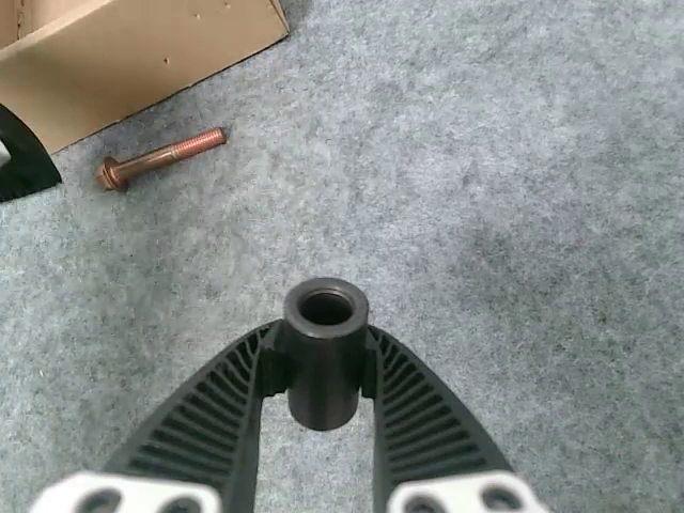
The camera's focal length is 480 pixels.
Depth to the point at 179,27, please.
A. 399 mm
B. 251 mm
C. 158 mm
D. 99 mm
B
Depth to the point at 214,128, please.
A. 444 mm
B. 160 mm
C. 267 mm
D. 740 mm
C
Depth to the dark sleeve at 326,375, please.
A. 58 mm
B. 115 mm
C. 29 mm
B
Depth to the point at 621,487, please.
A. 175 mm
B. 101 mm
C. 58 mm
A
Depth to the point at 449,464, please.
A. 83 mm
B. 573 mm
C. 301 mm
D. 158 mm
A
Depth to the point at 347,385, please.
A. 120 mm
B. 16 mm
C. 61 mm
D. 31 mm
A
